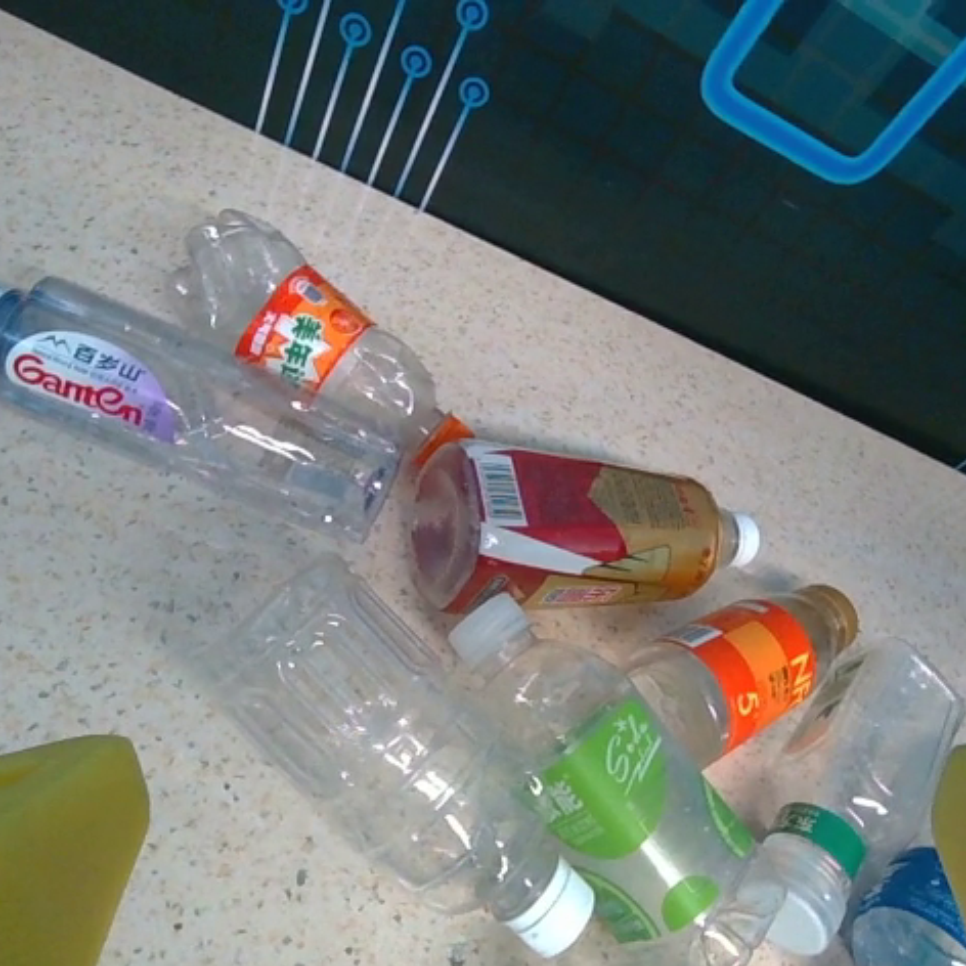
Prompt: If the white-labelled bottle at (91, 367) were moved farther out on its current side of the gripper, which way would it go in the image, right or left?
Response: left

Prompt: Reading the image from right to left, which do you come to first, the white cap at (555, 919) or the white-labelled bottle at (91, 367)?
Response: the white cap

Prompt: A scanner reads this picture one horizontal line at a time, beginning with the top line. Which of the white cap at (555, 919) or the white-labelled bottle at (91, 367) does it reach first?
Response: the white-labelled bottle

